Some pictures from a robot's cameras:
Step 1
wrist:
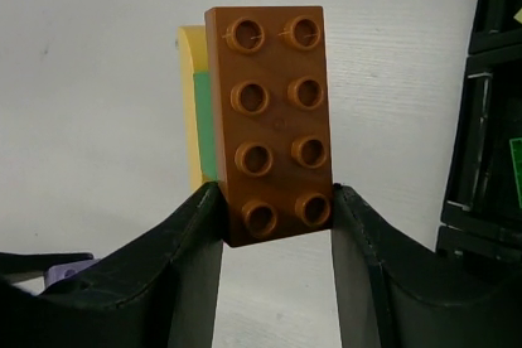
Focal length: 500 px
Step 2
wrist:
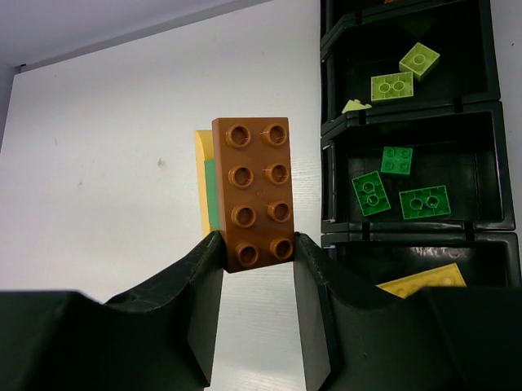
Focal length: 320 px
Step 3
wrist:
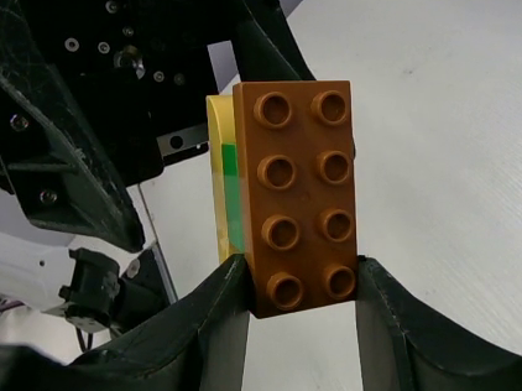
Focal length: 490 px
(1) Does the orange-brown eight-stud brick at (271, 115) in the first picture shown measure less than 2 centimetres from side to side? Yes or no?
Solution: no
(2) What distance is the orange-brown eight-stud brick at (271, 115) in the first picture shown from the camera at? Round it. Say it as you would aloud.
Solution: thirteen centimetres
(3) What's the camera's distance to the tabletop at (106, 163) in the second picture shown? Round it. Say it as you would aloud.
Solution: fifty-nine centimetres
